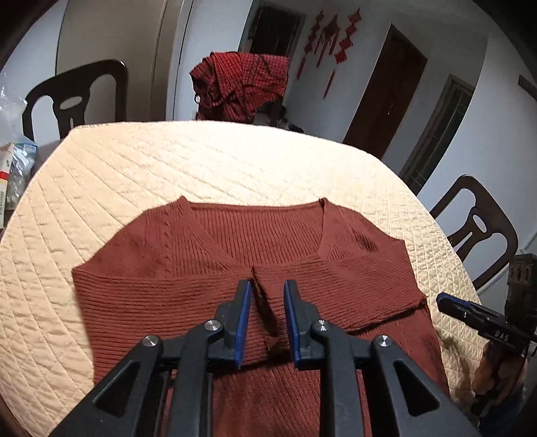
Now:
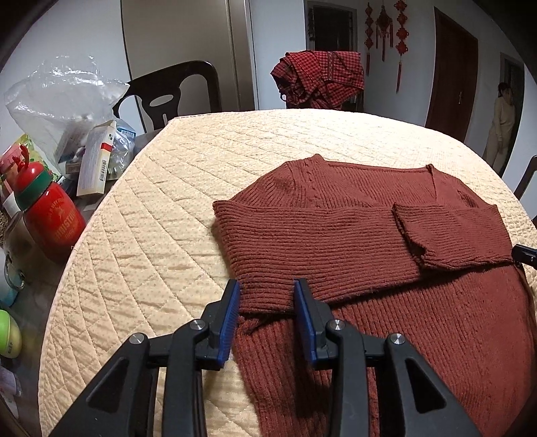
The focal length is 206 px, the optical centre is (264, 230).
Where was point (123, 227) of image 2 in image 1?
[15, 279]
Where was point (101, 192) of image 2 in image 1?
[1, 226]
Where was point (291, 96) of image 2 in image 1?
[204, 99]
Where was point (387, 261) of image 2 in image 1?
hidden
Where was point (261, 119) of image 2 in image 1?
[151, 137]
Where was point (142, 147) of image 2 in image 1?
[38, 168]
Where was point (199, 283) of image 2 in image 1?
[70, 350]
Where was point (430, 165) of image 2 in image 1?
[324, 200]
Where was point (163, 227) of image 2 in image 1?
[42, 285]
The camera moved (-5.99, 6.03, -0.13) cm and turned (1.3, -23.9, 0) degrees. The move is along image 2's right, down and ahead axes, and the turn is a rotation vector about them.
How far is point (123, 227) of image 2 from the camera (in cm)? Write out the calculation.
Match in image 1: (15, 279)
Lens distortion: too large to triangulate
Estimated depth ≈ 18.9 cm
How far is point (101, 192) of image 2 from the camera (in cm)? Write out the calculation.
Match in image 1: (1, 226)
Lens distortion: too large to triangulate
Estimated depth ≈ 25.3 cm
